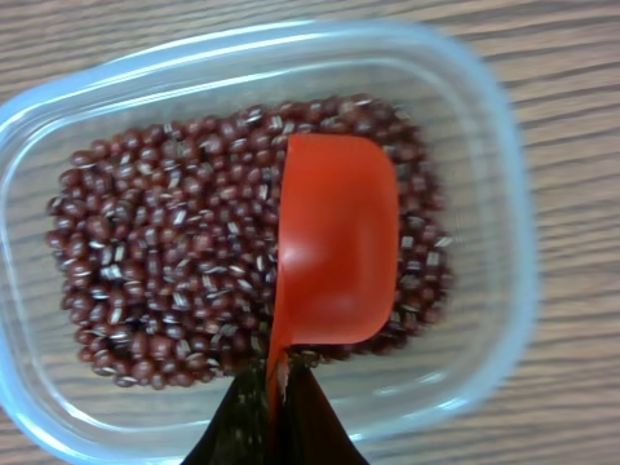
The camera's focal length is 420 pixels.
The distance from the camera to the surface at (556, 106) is 7.3 in.
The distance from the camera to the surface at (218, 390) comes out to 7.5 in.
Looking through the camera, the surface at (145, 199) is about 5.6 in away.
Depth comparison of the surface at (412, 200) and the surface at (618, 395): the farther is the surface at (618, 395).
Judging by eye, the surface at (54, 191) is 7.0 in from the camera.
